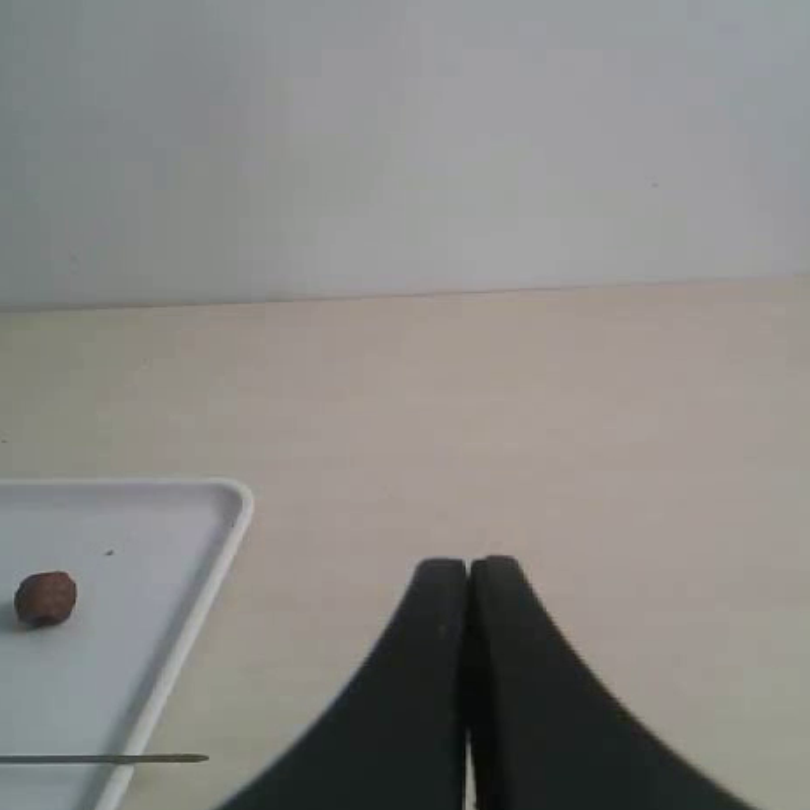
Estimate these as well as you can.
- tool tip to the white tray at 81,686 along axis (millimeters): 199
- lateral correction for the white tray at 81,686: left
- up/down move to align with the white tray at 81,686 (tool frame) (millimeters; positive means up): -174
